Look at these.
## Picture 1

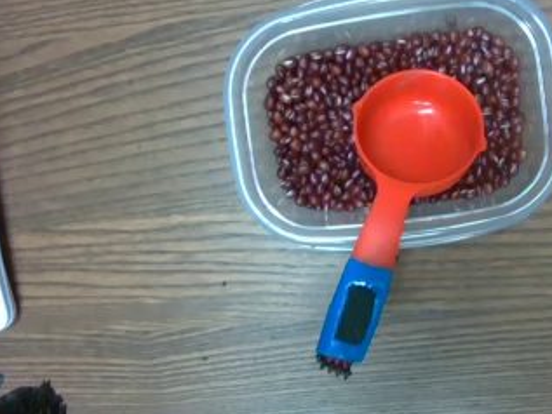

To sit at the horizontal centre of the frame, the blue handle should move left.
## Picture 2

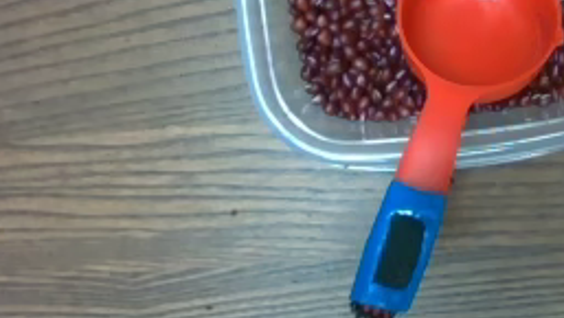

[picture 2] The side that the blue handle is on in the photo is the right.
